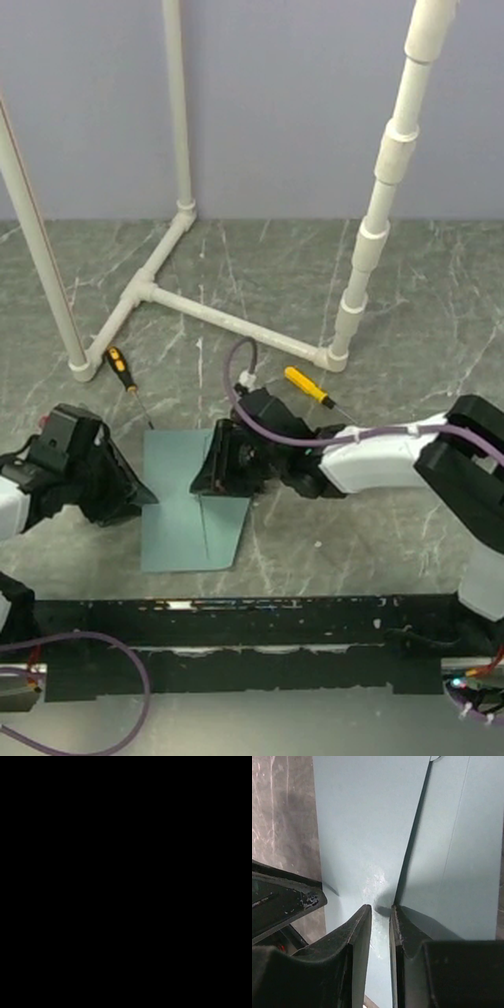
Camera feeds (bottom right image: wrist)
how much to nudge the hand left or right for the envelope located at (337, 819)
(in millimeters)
left by 31 mm
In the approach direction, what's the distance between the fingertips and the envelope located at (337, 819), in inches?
2.1 in
